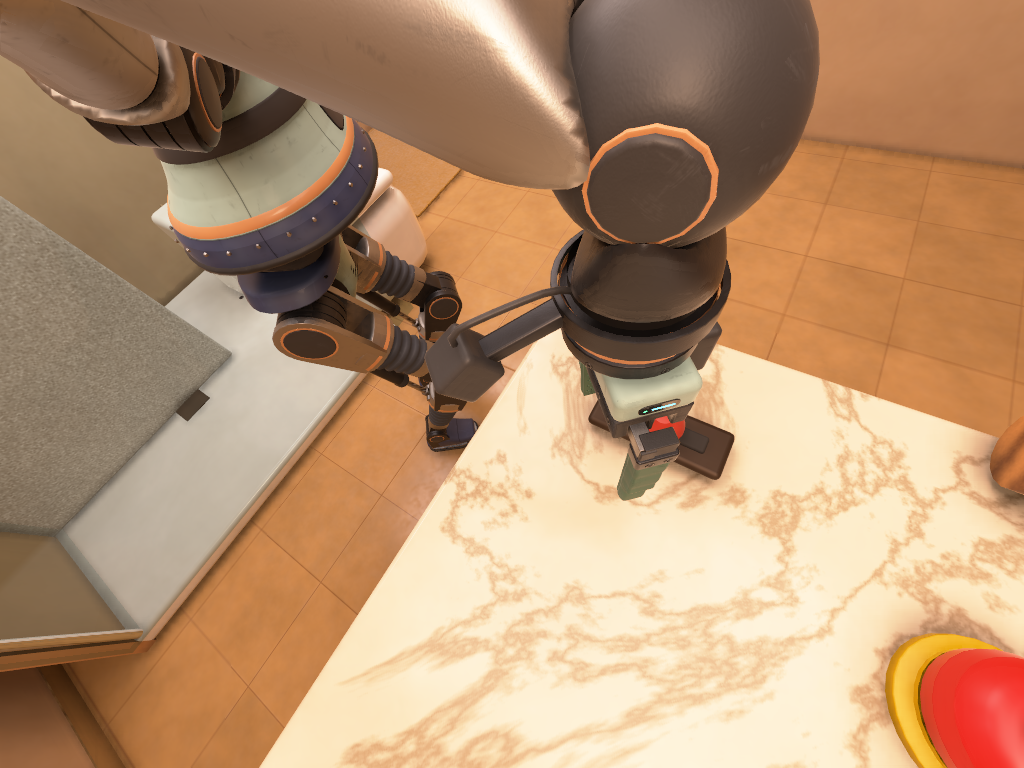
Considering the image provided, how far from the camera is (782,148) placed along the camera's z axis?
0.086m

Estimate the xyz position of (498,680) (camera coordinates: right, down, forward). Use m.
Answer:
(-0.011, 0.242, 0.315)

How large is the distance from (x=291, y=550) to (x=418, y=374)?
868mm

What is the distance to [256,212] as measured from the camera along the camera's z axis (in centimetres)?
53.6

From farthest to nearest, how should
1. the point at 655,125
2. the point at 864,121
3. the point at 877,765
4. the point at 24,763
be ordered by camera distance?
the point at 864,121 → the point at 24,763 → the point at 877,765 → the point at 655,125

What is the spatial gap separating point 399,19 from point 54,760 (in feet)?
6.116

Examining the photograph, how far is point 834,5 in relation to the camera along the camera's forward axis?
1.461 meters

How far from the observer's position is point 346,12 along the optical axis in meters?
0.080

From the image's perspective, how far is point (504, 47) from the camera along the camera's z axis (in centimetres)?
7.9

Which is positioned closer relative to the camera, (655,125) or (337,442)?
(655,125)

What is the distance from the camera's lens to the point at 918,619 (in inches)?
11.38

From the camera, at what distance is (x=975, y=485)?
1.058ft

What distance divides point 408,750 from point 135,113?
1.801 feet

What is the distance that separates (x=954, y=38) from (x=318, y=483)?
110.25 inches

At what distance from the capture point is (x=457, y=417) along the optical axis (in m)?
1.454

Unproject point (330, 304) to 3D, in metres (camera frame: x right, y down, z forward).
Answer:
(-0.361, -0.158, 0.768)

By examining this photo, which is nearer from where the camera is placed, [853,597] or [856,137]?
[853,597]

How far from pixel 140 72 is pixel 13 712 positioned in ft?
5.836

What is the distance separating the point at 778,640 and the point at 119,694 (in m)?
1.852

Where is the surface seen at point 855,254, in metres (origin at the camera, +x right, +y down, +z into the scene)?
(1.330, -0.501, 1.493)

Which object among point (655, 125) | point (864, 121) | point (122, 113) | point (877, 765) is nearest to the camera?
point (655, 125)

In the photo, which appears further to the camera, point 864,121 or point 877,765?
point 864,121

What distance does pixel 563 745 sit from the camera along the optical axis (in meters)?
0.290
